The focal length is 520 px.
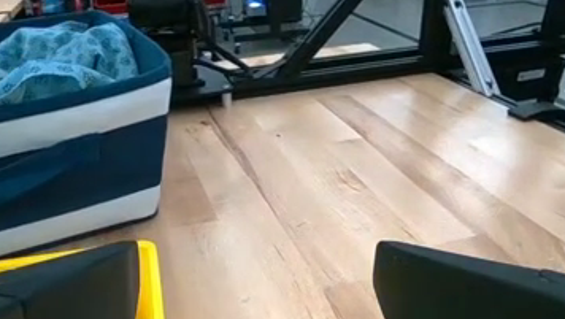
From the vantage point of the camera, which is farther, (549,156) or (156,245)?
(549,156)

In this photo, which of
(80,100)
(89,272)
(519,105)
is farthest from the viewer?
(519,105)

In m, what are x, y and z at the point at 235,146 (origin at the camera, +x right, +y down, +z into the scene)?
(-0.052, -0.013, 0.554)

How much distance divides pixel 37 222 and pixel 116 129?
0.091 metres

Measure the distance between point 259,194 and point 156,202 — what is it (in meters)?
0.095

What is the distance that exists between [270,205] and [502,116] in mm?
326

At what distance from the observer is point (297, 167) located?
1.675ft

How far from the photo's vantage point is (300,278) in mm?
360

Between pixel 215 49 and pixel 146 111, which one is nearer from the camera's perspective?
pixel 146 111

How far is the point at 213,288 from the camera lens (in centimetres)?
35.0

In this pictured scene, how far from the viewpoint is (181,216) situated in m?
0.430

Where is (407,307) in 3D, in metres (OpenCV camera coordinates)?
(0.022, 0.026, 0.094)

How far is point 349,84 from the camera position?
73.2cm

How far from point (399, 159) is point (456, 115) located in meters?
0.142

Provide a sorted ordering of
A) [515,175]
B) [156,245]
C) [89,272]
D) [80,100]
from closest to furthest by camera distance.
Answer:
[89,272], [80,100], [156,245], [515,175]

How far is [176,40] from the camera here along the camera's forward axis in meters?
0.628

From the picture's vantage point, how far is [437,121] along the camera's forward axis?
2.004 ft

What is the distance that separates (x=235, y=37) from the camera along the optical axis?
12.041ft

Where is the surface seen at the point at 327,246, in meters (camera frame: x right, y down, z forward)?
(0.033, 0.066, 0.394)

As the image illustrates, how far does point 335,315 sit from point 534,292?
0.273 meters

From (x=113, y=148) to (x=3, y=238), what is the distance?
10.3 cm

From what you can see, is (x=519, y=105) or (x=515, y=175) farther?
(x=519, y=105)

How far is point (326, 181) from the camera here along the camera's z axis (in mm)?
484
